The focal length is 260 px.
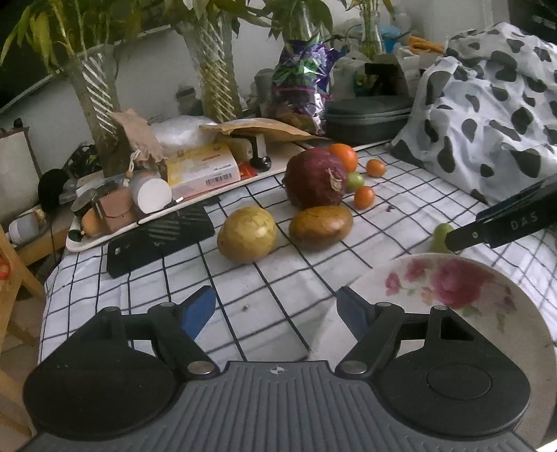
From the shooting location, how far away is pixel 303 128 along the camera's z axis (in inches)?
17.32

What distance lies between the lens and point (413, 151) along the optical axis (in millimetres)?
395

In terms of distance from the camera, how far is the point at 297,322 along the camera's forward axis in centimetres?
20.1

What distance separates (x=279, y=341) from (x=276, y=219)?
0.158 metres

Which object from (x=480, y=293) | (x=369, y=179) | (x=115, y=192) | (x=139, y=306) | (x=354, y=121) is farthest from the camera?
(x=354, y=121)

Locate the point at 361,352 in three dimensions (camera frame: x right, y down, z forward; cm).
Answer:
(2.5, 3.5, 6.7)

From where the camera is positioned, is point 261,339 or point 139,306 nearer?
point 261,339

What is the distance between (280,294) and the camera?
226 millimetres

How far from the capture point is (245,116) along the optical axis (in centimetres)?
74.4

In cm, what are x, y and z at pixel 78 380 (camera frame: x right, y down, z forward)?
(-5.1, 3.8, 4.3)

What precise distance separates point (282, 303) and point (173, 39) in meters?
0.981

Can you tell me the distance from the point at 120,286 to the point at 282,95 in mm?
413

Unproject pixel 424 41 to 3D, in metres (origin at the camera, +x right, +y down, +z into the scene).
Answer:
(0.485, -0.622, 0.570)

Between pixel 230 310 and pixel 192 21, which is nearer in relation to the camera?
pixel 230 310

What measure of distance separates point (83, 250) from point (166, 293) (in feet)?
0.620

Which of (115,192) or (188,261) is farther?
(115,192)

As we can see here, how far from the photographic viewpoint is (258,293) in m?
0.230

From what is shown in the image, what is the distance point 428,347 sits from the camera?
62mm

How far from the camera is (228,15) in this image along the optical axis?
340 mm

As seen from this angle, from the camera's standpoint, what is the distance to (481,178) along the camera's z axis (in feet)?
0.982

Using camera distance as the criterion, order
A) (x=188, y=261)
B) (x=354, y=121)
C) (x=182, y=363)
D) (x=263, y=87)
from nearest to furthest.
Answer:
(x=182, y=363)
(x=188, y=261)
(x=354, y=121)
(x=263, y=87)

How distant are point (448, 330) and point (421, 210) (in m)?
0.251

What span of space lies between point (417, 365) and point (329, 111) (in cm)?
47.0
